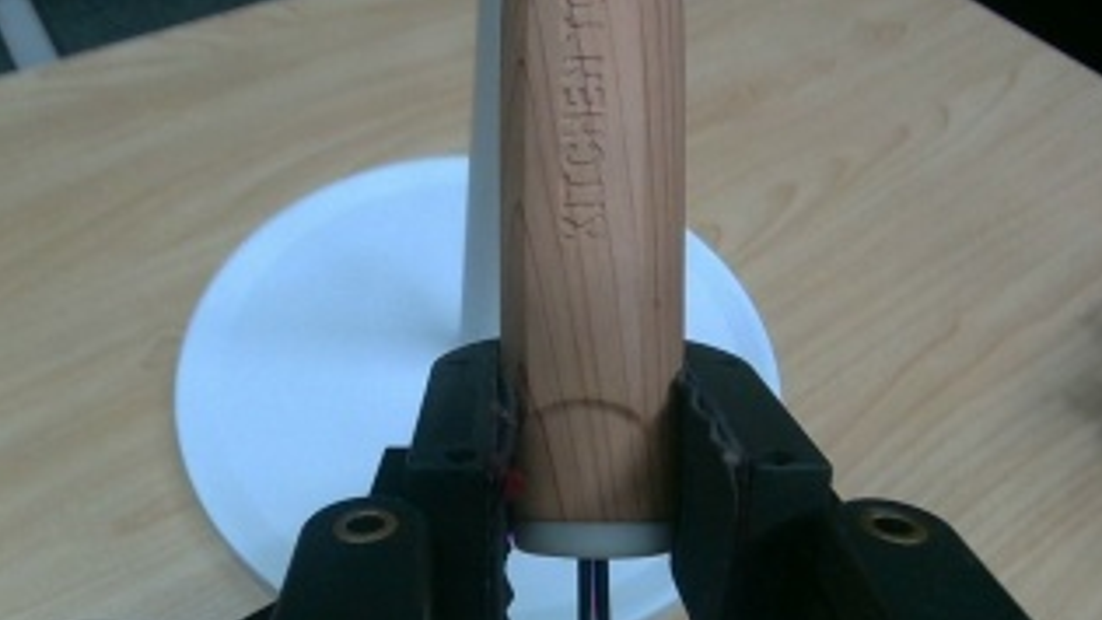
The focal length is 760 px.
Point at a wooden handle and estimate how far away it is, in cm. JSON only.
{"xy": [592, 15], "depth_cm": 9.6}
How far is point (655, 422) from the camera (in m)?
0.096
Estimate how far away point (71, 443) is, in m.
0.250
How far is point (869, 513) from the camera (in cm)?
7.4
